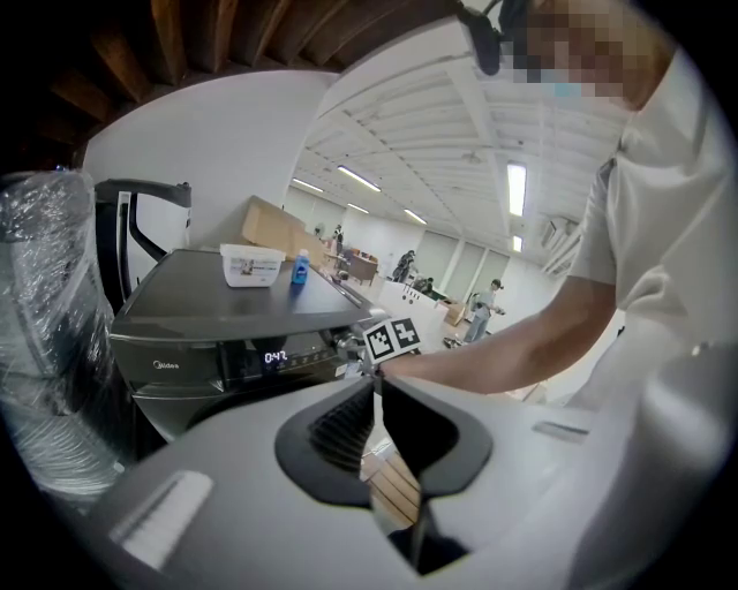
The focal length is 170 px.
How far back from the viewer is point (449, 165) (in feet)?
7.175

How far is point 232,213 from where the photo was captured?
1.115 m

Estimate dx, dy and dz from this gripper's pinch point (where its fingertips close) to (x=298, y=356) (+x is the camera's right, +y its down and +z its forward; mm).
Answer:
(-167, 86, 230)

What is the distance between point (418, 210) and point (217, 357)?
5.384 meters

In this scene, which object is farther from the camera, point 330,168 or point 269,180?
point 330,168

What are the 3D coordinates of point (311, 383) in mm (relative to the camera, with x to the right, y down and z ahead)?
(-154, 233, 398)

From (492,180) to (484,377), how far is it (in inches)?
115.76

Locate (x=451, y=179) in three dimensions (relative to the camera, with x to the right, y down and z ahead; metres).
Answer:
(1.350, -1.936, 2.544)

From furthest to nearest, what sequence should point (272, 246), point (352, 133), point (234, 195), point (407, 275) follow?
point (407, 275)
point (352, 133)
point (234, 195)
point (272, 246)

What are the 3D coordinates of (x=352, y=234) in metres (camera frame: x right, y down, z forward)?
(-0.633, -1.755, 5.183)

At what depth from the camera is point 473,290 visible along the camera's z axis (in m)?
4.629

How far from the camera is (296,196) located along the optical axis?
4858 millimetres

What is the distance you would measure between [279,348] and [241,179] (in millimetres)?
1527

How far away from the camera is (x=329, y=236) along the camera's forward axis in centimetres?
512.7

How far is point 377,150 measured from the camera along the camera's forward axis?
250.4cm

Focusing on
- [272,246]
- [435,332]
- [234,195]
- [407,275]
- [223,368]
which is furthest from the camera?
[407,275]

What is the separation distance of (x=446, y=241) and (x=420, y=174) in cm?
244.2

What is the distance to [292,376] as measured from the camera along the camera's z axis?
1.134ft

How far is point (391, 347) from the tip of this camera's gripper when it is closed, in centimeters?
18.0

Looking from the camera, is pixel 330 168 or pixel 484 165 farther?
pixel 330 168

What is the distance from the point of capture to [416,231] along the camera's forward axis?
15.938ft

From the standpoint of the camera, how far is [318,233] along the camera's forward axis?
16.392 ft

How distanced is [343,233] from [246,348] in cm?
535.8

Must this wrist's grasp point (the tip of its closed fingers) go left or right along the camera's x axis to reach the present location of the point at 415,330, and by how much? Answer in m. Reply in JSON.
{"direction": "right", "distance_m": 0.072}

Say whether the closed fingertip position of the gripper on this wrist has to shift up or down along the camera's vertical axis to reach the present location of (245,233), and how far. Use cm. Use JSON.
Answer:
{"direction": "up", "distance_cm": 35.3}

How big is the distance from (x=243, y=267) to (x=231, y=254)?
4.8 cm

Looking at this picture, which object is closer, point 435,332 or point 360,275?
point 435,332
